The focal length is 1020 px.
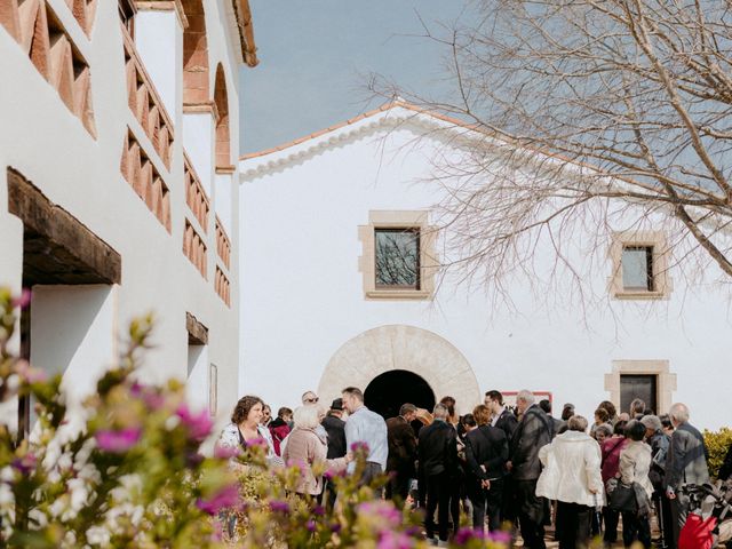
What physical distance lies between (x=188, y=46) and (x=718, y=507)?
7.27 meters

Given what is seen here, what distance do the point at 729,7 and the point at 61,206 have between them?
5639 millimetres

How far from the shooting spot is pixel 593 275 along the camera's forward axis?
2017cm

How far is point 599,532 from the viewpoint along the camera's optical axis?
12250mm

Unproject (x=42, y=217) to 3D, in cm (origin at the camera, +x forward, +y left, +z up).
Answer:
(448, 142, 25)

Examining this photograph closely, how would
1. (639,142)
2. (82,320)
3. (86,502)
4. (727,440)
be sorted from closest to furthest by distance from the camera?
(86,502) → (82,320) → (639,142) → (727,440)

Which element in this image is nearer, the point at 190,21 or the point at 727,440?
the point at 190,21

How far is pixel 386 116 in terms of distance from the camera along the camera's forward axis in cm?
1942

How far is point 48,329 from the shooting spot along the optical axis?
6.17m

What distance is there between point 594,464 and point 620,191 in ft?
9.06

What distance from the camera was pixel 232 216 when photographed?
15820 mm

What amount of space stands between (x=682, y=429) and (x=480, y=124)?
3.99m

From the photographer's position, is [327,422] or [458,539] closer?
[458,539]

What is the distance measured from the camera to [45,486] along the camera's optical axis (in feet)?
7.30

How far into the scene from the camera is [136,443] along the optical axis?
1747 mm

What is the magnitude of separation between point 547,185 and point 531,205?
21cm

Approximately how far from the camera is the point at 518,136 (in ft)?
28.3

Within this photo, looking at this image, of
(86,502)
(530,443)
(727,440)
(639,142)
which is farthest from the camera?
(727,440)

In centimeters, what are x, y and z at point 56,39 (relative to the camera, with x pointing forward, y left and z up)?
(514, 156, 118)

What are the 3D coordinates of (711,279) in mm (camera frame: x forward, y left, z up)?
(19719, -6687, -99)

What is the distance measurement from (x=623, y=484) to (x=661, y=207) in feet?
9.65

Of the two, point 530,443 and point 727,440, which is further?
point 727,440

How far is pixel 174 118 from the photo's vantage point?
29.2 ft
